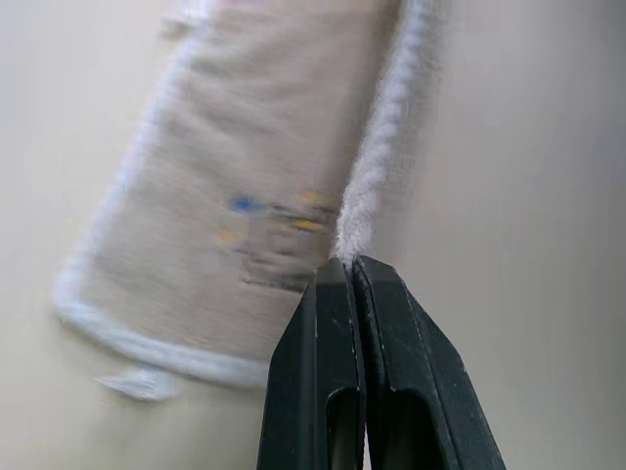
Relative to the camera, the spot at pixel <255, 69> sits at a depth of 23.4 cm.
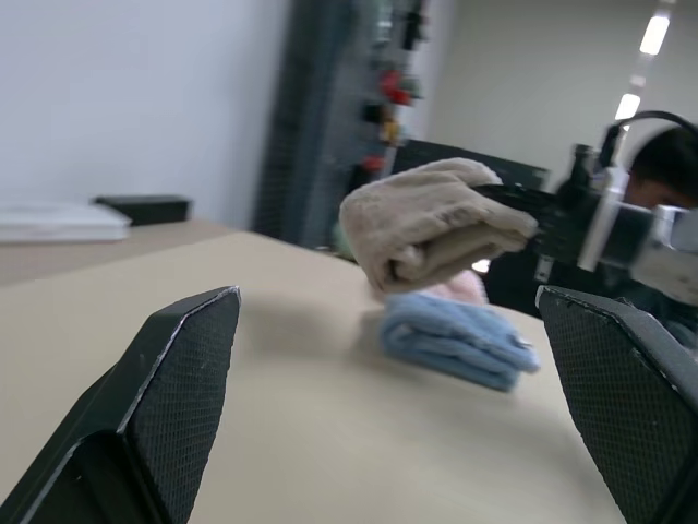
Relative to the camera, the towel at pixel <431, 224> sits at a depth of 33.5 cm.
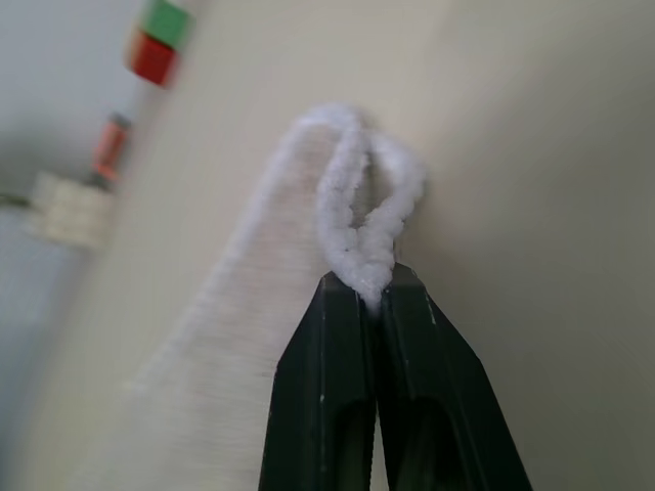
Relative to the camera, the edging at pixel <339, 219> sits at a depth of 9.2 cm.
